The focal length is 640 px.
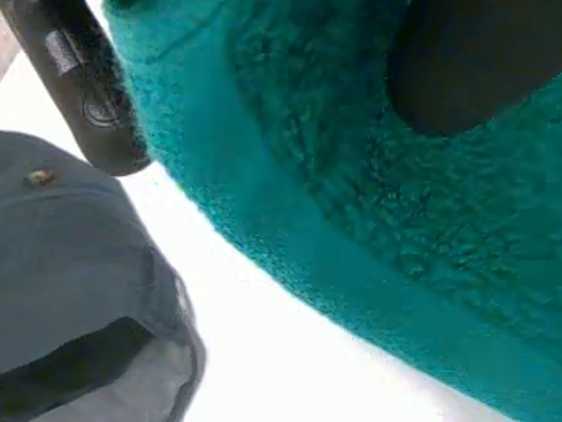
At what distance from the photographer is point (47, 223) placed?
29.7 centimetres

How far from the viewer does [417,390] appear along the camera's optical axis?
0.215 meters

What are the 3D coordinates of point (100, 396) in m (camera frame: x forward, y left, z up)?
(0.272, 0.075, -0.077)

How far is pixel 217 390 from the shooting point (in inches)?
10.07

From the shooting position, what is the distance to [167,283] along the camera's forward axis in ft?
0.908

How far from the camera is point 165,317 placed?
26.1cm

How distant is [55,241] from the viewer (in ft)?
0.949

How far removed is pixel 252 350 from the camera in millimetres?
255

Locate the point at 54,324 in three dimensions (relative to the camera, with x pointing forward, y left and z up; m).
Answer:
(0.255, 0.090, -0.044)

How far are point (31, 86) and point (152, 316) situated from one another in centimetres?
39.2

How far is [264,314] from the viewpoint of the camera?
0.260 meters

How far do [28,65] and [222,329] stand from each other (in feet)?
1.462

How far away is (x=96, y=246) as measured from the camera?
28.5cm

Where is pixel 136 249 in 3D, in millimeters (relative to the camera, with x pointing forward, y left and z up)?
(286, 64, -17)
